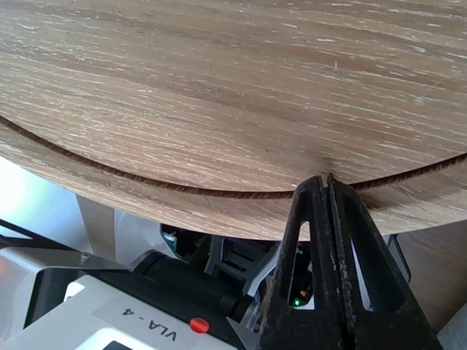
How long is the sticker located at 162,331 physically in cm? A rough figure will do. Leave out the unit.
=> 10
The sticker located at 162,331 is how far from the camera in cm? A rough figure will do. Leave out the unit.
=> 38
